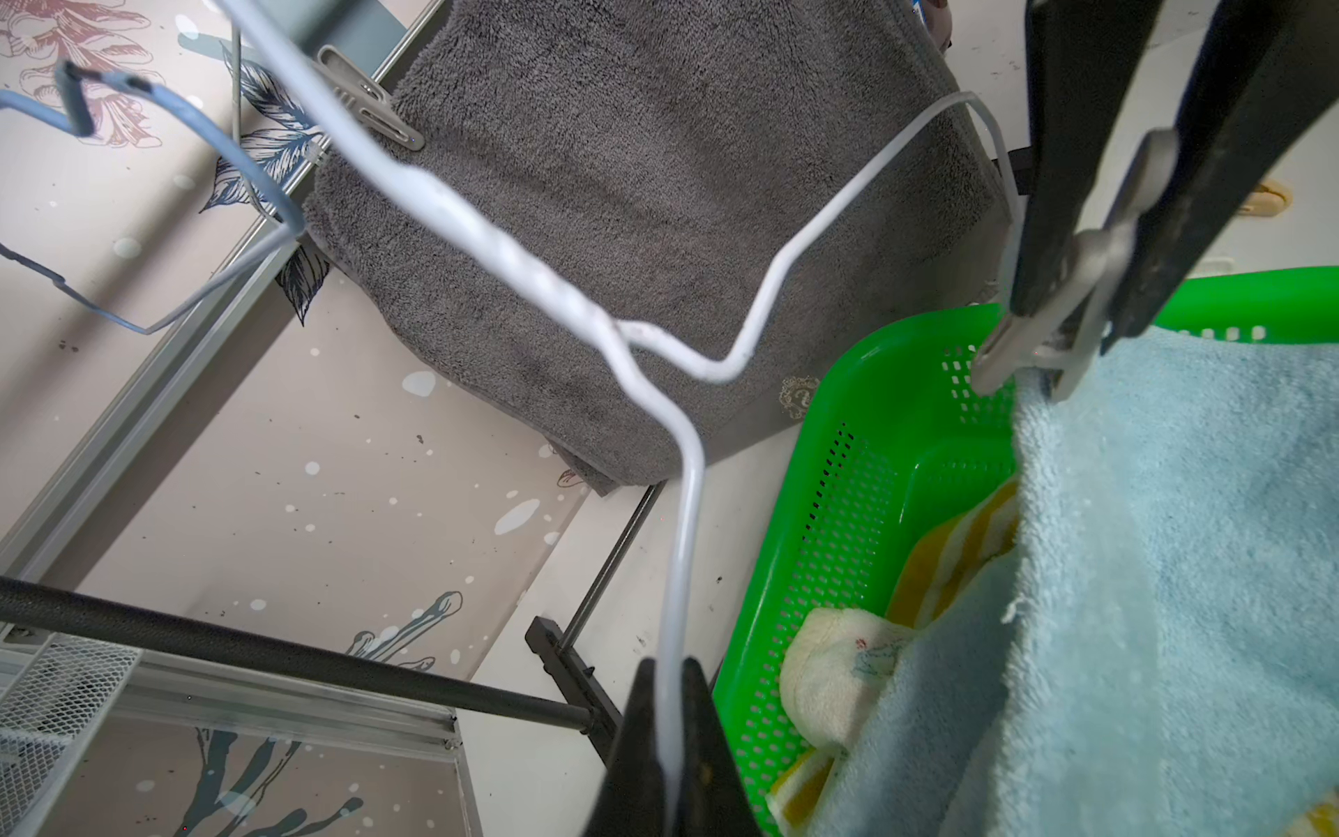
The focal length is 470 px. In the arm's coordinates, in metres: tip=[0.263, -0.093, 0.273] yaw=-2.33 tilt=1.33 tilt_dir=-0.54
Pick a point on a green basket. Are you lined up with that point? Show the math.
Green basket: at (904, 451)
Going straight down, the gripper lands at: (931, 779)
Error right in the image ≈ 0.024 m (as if seen from straight overhead; perspective puts the point's pixel left of the landing spot)
Error up in the image ≈ 0.190 m
Image right, in the arm's axes = (cos(yaw), sin(yaw)) = (cos(-2.33), sin(-2.33)) = (-0.688, -0.725)
Image up, in the arm's axes = (-sin(yaw), cos(yaw)) = (0.725, -0.688)
Move = error right × image right + error up × image up = 0.024 × (-0.688, -0.725) + 0.190 × (0.725, -0.688) = (0.121, -0.148) m
Goal = tip + move = (0.263, -0.093) + (0.121, -0.148) = (0.384, -0.241) m
Length of the move = √(0.121² + (-0.148)²) = 0.191 m
Lined up (within 0.02 m)? 0.191 ≥ 0.02, so no
